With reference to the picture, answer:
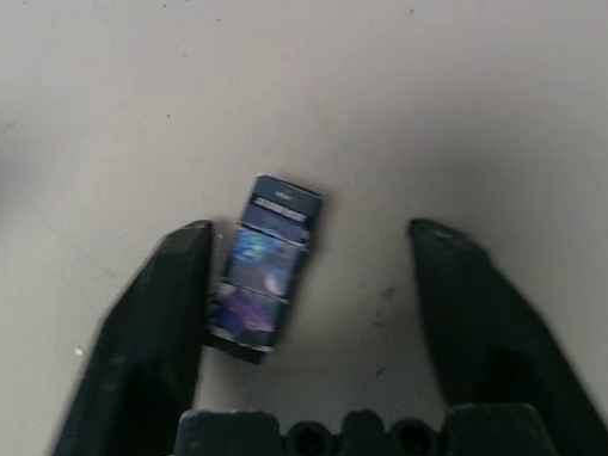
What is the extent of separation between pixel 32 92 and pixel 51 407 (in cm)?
8.9

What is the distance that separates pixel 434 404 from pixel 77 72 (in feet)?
0.436

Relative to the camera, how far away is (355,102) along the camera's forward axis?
128 millimetres

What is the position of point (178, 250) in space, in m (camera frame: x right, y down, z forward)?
(-0.026, 0.005, 0.097)

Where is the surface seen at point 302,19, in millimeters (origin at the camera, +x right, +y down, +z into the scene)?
(0, -60, 133)

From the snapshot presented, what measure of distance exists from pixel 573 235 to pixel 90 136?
0.428ft

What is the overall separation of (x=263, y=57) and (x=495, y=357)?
0.317 ft

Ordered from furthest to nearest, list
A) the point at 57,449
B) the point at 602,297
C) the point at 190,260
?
the point at 602,297 → the point at 190,260 → the point at 57,449

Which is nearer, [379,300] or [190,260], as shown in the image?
[190,260]

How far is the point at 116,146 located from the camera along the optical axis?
128 millimetres

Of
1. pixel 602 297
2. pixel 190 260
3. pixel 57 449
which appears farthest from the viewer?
pixel 602 297

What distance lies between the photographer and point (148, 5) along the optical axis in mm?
136

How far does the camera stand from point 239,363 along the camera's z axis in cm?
11.7

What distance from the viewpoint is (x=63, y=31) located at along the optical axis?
136 millimetres

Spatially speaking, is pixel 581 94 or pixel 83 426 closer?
pixel 83 426

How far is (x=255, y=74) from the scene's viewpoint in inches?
5.15

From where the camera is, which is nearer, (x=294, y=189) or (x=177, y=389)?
(x=177, y=389)

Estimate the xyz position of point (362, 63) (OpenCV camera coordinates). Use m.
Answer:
(0.016, -0.046, 0.130)

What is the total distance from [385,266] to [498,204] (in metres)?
0.033

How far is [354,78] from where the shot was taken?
12.9cm

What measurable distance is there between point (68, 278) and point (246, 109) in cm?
6.7

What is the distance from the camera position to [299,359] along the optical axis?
0.383 ft

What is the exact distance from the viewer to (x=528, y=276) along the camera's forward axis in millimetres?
118
